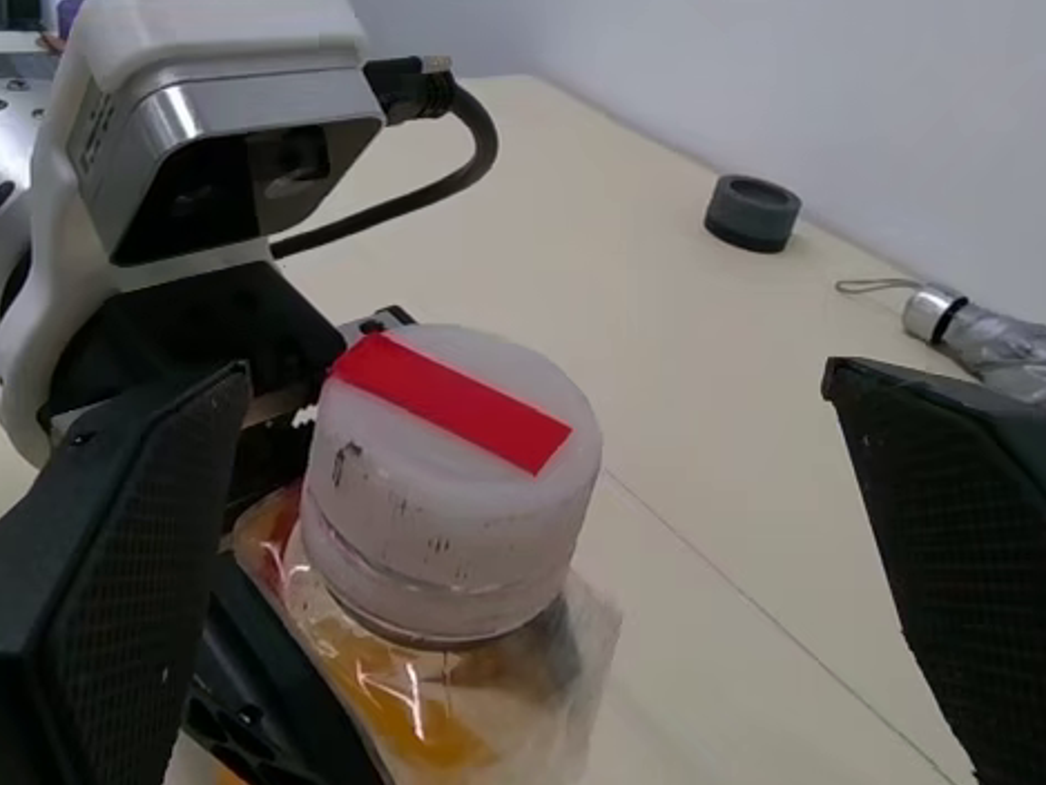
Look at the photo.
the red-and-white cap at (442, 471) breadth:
1.4 in
